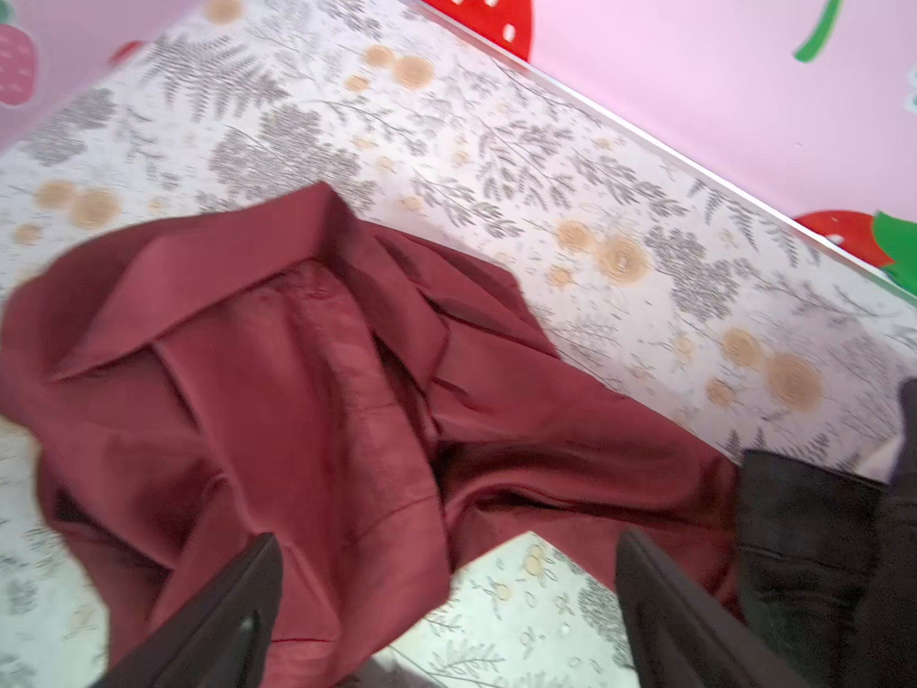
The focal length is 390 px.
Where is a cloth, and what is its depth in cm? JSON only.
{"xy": [904, 583], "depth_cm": 15.5}
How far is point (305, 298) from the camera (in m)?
0.198
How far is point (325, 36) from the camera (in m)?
0.394
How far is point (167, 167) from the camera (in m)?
0.341
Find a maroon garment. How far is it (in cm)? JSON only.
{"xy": [278, 368], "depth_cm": 18.1}
